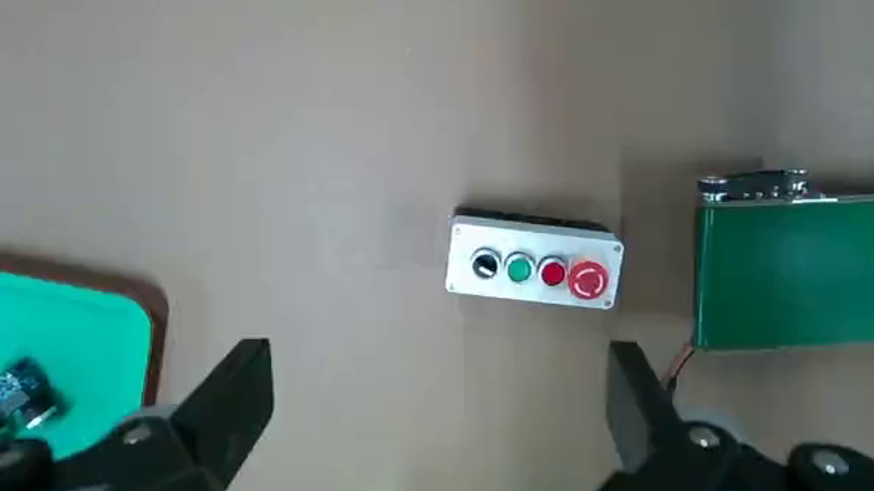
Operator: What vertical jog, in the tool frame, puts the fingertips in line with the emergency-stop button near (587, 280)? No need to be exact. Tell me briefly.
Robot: You'd move 11 cm down.
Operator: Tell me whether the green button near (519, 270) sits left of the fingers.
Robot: Nope
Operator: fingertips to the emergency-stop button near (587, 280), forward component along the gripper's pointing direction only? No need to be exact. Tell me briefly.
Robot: 38 cm ahead.
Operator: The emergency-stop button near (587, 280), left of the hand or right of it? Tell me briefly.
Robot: Right, that's it.
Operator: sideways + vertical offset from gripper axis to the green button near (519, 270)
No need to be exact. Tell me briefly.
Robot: The gripper should go 5 cm right and 10 cm down.
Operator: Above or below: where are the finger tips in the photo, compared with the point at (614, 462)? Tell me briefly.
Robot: The finger tips appear above the point at (614, 462) in the photo.
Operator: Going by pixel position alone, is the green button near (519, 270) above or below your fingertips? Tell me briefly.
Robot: In the photo, the green button near (519, 270) is above the fingertips.
